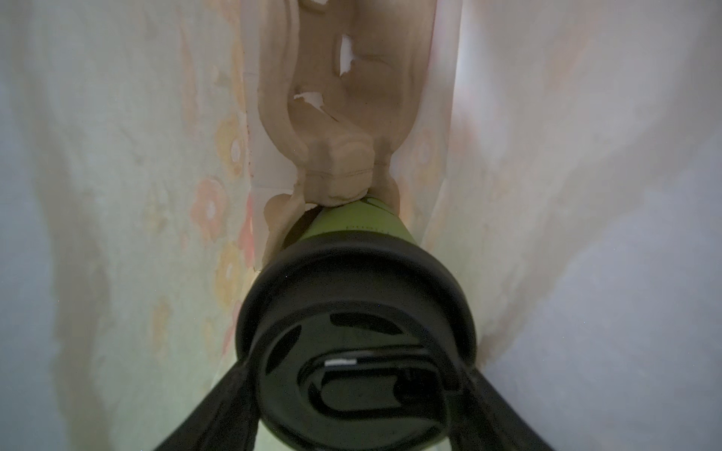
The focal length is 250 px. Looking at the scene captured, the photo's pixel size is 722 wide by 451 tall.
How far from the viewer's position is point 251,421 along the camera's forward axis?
0.067 m

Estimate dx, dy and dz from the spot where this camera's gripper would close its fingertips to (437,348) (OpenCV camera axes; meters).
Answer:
(0.024, -0.017, -0.028)

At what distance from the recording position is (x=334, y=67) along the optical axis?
15.1 centimetres

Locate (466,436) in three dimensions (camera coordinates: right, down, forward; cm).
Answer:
(2.6, 4.7, 5.7)

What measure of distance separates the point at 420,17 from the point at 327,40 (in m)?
0.052

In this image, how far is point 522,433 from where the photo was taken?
0.178 feet

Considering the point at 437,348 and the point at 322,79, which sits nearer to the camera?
the point at 437,348

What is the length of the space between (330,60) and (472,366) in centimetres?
15.4

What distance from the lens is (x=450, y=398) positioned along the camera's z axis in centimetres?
6.7

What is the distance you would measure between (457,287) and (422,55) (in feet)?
0.406

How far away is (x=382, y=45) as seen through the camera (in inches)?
5.58

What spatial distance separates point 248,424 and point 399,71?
15.9 cm

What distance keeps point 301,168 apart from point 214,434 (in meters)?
0.085

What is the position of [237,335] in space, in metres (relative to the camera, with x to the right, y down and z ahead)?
(-0.035, 0.035, 0.078)

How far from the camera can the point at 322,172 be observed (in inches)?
4.34

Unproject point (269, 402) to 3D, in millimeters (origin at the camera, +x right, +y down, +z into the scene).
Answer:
(-23, 51, 73)

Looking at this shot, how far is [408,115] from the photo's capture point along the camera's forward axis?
0.154 meters

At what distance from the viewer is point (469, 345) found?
8.0 cm

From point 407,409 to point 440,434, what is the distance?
1.3 centimetres

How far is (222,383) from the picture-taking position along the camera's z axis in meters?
0.066

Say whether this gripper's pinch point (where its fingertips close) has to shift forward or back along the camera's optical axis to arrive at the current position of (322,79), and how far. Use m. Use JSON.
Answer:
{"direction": "forward", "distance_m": 0.056}
